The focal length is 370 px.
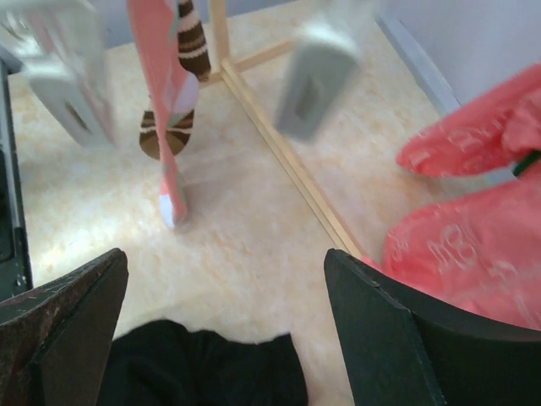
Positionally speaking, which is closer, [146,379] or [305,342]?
[146,379]

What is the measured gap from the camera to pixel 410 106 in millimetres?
664

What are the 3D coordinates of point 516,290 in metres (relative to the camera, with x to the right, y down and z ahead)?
(0.147, 0.053, 0.231)

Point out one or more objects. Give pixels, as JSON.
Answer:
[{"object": "pink sock", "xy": [166, 110]}, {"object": "striped sock", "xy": [171, 139]}]

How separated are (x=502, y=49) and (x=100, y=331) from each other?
659 mm

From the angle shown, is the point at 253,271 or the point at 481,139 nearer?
the point at 481,139

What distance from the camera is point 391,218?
574 millimetres

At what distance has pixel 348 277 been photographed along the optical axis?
123 mm

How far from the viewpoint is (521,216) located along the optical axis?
0.857 feet

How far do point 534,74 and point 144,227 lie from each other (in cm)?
49.3

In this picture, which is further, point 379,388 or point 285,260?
point 285,260

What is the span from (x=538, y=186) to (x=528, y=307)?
0.352 feet

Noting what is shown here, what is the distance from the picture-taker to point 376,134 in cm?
63.5

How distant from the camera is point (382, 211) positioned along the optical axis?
0.578 meters

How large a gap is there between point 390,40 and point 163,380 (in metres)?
0.702

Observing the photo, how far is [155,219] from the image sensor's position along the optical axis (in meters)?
0.545

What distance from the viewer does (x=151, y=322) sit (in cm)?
43.5

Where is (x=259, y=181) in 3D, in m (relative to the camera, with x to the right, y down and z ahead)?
(-0.019, -0.034, 0.583)
